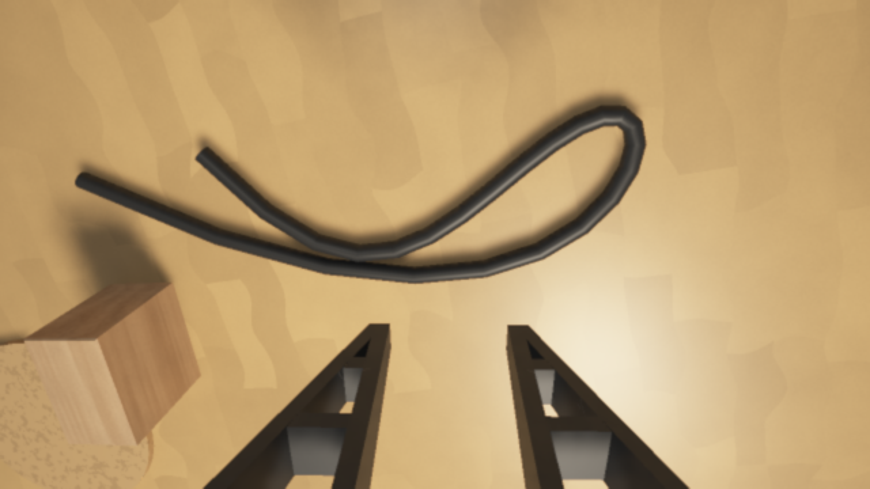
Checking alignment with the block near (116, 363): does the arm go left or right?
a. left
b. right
a.
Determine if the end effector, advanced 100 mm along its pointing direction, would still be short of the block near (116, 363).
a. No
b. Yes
a.
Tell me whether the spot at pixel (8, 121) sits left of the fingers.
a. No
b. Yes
b.
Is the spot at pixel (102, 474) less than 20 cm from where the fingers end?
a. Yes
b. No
b.
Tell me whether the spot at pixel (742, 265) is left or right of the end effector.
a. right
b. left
a.
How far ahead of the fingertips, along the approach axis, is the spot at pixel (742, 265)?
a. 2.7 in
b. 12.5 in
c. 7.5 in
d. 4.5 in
a.
